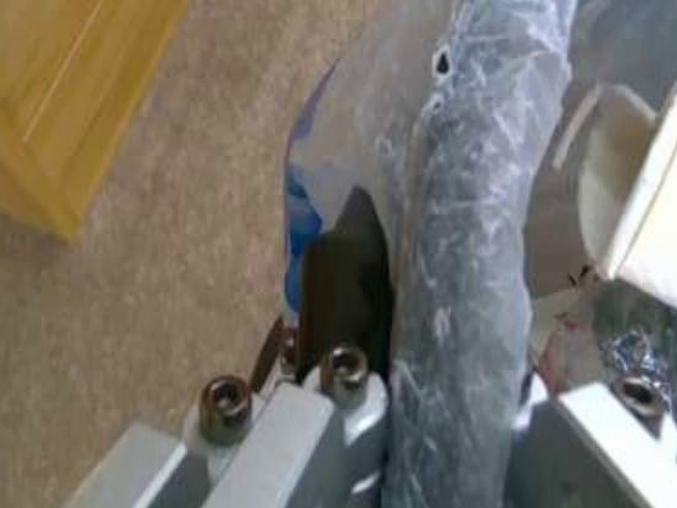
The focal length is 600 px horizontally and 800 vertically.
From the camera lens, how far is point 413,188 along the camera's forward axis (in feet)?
0.316

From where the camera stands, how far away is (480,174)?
90 millimetres

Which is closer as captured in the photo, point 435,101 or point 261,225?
point 435,101

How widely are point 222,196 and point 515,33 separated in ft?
1.353

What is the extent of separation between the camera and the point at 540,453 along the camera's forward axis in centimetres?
9.0

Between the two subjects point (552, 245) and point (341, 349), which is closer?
point (341, 349)

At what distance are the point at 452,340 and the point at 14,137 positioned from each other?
16.22 inches

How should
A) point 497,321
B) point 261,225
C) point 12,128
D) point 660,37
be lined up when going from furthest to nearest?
point 261,225, point 12,128, point 660,37, point 497,321

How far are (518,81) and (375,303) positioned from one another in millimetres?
38

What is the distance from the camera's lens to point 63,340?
460 mm

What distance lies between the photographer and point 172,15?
1.810ft

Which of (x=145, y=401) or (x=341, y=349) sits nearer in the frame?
(x=341, y=349)

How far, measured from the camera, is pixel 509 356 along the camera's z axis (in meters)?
0.090

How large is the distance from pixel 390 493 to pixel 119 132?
47.9cm

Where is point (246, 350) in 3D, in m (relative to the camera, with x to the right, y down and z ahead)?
(-0.068, 0.052, 0.436)

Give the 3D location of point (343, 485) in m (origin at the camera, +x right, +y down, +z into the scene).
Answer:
(0.001, 0.027, 0.092)

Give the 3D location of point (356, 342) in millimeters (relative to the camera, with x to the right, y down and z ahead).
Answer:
(3, 12, 105)

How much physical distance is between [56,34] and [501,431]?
460mm

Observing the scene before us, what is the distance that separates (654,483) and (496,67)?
0.049 metres

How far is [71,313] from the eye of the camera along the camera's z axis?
467mm

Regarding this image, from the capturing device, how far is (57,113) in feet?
1.466

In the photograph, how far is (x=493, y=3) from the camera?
3.74 inches

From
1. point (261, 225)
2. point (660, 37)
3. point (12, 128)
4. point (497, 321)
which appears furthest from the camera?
point (261, 225)
